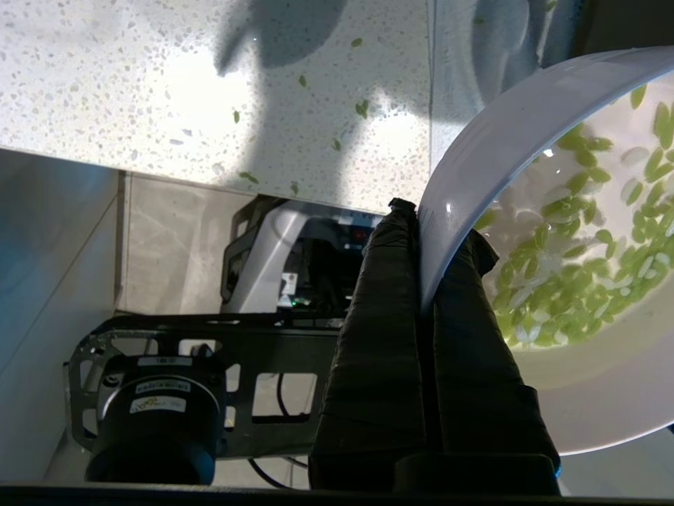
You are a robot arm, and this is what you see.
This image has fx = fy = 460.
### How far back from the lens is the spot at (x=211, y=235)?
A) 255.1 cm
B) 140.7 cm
B)

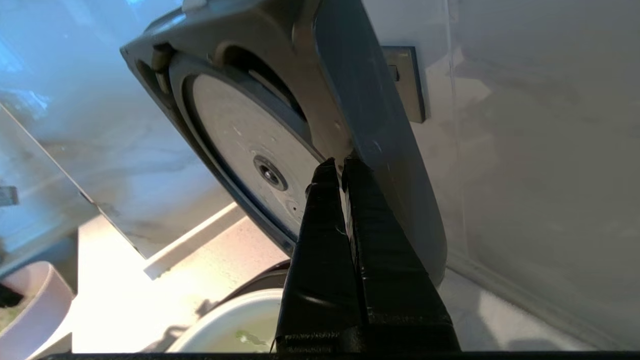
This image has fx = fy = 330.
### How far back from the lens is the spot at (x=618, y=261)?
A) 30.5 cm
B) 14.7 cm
A)

